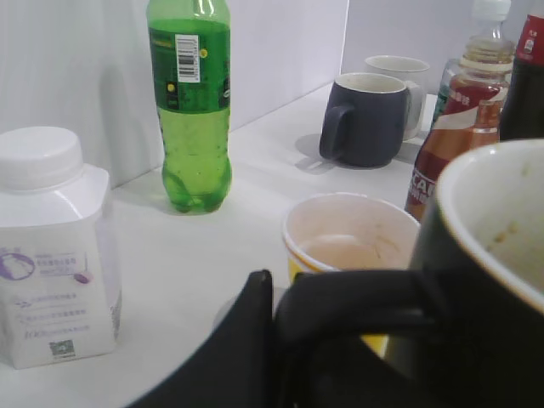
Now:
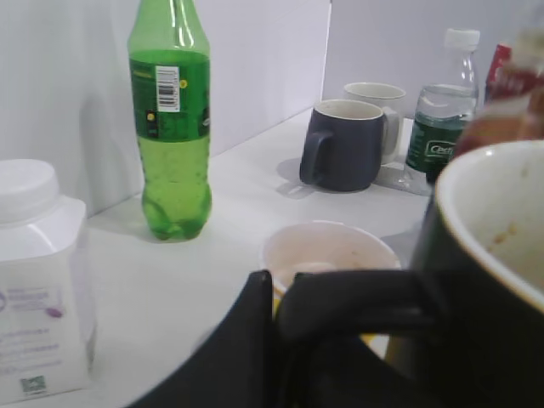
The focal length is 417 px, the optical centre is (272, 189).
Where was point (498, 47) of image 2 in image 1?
[528, 17]
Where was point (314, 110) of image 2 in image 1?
[335, 84]
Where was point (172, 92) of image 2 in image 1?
[192, 62]
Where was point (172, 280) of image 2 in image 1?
[193, 251]
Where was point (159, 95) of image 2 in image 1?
[179, 65]
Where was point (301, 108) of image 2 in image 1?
[321, 82]
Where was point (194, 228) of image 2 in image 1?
[214, 201]
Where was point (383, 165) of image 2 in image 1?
[405, 141]
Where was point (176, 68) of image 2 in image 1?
[196, 37]
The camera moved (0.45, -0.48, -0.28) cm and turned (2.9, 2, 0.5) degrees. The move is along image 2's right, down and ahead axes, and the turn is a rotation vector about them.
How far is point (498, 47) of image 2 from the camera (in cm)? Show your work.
Same point in image 1: (528, 17)
Lens distortion: small
Without the rotation = (528, 17) rotated by (-2.9, -2, -0.5) degrees = (502, 42)
Parallax in y = 42 - 47 = -5 px, too small to triangulate
Estimated depth ≈ 46.7 cm
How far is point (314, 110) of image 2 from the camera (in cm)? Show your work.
Same point in image 1: (335, 84)
Lens distortion: small
Without the rotation = (335, 84) rotated by (-2.9, -2, -0.5) degrees = (319, 106)
Parallax in x = 319 - 314 = 5 px, too small to triangulate
Estimated depth ≈ 45.8 cm
